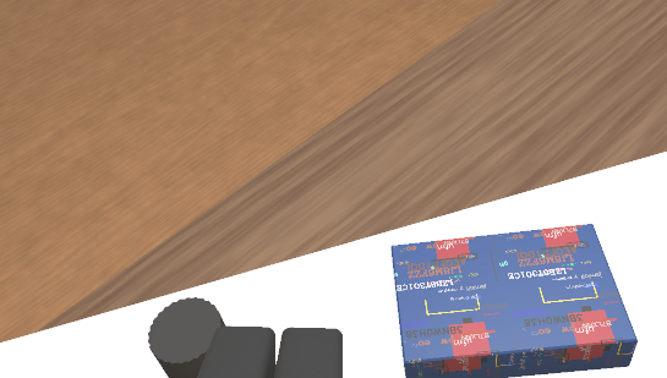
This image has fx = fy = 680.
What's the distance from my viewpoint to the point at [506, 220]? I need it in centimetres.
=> 35.5 centimetres
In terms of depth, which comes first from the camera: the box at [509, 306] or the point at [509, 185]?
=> the box at [509, 306]
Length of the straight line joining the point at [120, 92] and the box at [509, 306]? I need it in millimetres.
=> 1680 millimetres
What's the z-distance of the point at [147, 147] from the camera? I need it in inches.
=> 64.8 inches
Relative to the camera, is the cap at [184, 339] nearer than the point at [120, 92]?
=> yep
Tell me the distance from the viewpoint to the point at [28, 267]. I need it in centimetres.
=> 143.8 centimetres
